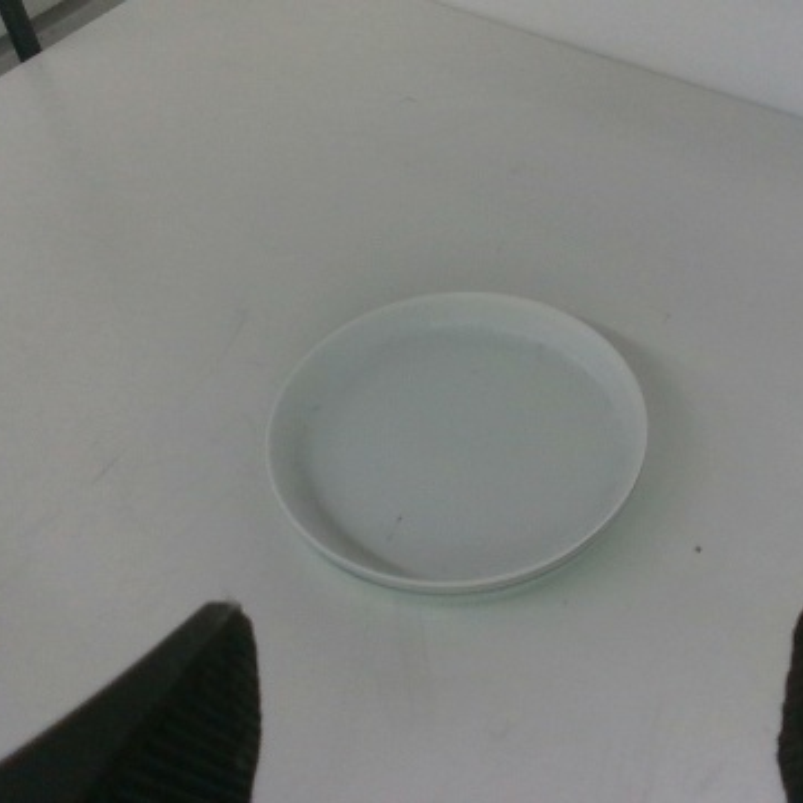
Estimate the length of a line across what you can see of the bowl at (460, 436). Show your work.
Real span ≈ 18.8 cm
Opposite edges: (266, 443), (645, 443)
Span in the image = 645 - 266 = 379 px
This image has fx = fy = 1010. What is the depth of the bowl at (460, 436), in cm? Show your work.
Distance = focal length × real span / span in the image = 1010 × 18.8 / 379 = 50.1 cm
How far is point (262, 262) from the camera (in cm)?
61.2
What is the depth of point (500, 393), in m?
0.53
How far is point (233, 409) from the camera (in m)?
0.55
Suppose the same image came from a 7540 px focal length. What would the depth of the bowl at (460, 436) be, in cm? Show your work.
Distance = focal length × real span / span in the image = 7540 × 18.8 / 379 = 374.0 cm
